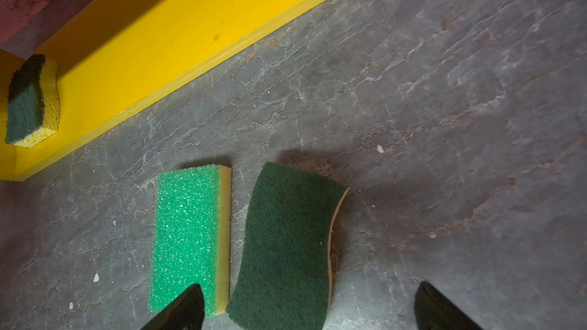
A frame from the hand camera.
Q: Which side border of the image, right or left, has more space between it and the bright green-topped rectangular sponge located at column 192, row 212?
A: right
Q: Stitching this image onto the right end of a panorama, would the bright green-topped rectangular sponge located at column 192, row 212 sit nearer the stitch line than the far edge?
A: yes
